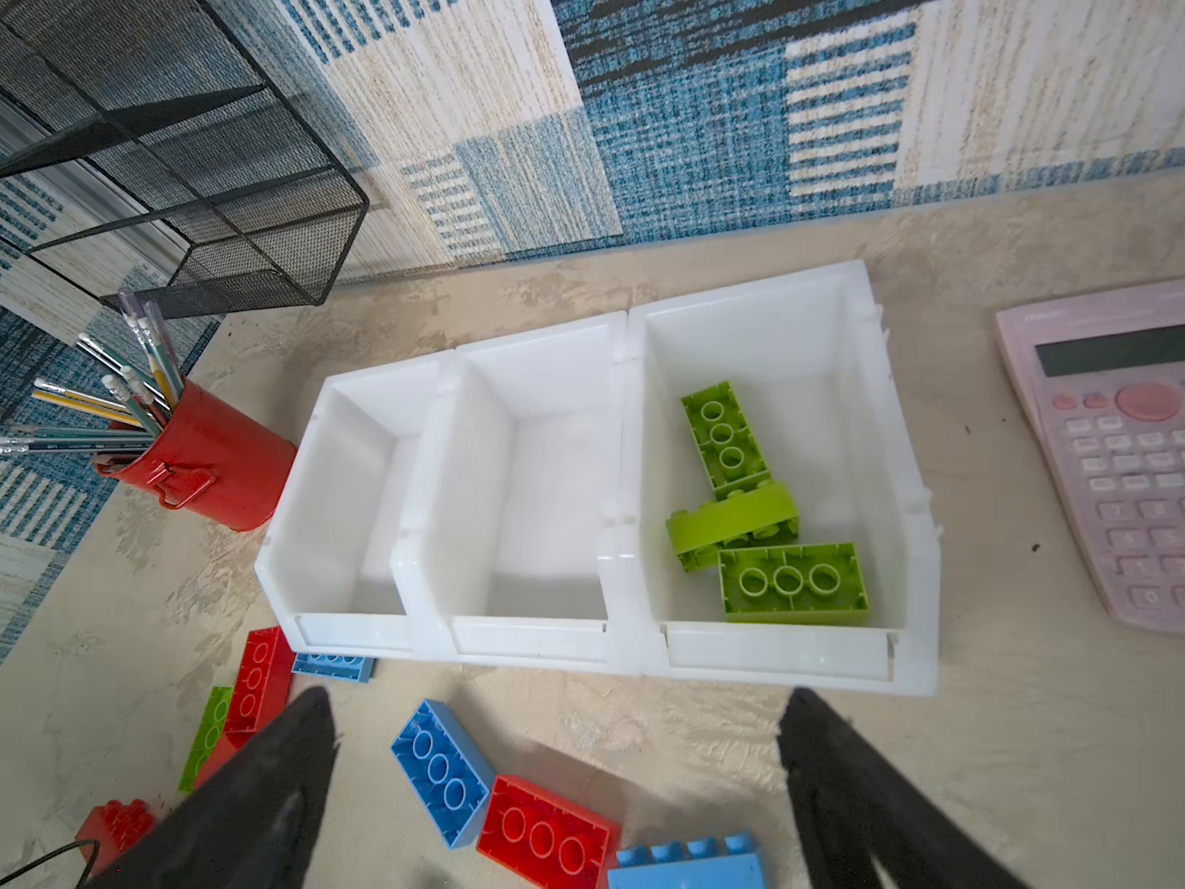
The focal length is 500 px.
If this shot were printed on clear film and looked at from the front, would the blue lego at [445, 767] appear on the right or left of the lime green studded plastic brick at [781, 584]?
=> left
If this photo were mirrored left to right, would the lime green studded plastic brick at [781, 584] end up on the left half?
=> yes
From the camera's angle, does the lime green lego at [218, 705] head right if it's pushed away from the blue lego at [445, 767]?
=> no
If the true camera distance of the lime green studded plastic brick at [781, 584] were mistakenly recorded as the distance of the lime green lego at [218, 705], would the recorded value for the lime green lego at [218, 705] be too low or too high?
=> too low
